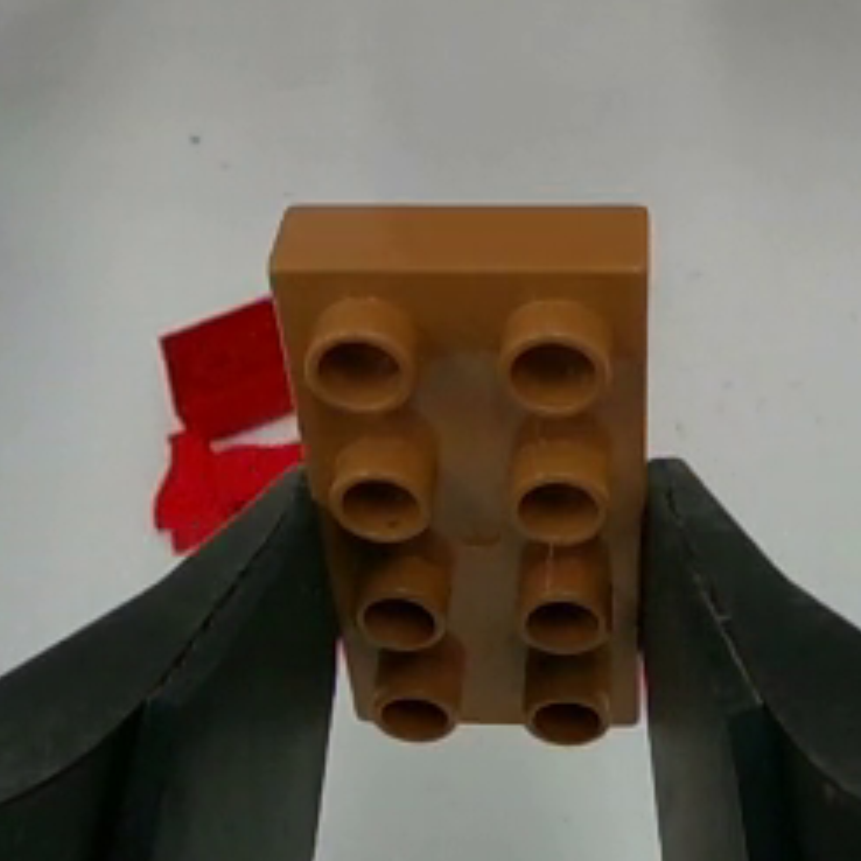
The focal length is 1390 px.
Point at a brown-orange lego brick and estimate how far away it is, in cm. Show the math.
Position in the image: (460, 337)
Endpoints: (309, 476), (642, 476)
Span in the image = 642 - 309 = 333 px
Physical span ≈ 3.1 cm
Depth = focal length × physical span / span in the image = 1390 × 3.1 / 333 = 12.9 cm
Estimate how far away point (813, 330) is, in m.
0.419
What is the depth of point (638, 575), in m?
0.137
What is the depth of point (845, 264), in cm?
43.2
